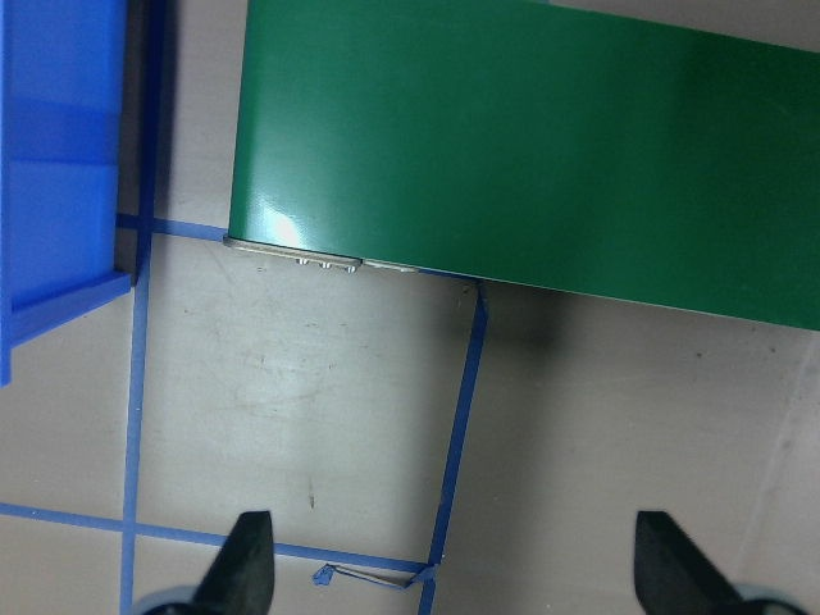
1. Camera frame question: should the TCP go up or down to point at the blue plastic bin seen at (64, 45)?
up
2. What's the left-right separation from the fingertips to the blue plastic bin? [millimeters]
left: 197
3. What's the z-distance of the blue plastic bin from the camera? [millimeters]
312
